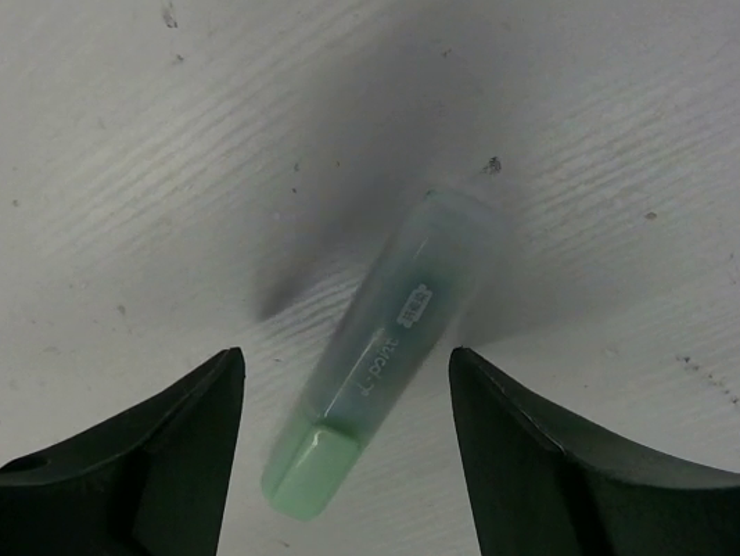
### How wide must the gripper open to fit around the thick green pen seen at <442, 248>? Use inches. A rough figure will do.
Approximately 1 in.

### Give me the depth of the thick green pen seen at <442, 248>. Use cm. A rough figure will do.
Its depth is about 14 cm.

